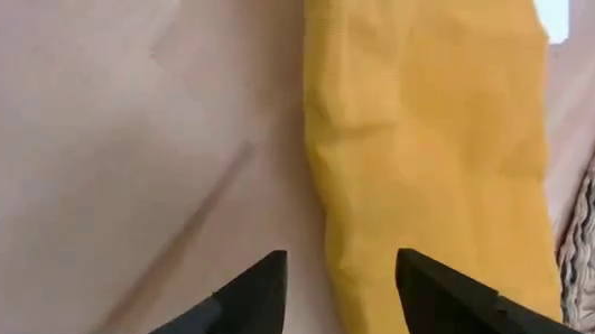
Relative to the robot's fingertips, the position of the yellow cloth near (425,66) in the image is higher.
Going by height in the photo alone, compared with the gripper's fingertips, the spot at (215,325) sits lower.
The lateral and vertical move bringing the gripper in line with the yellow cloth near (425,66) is 34 millimetres to the right and 58 millimetres up.
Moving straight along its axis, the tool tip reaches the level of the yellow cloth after 56 millimetres.
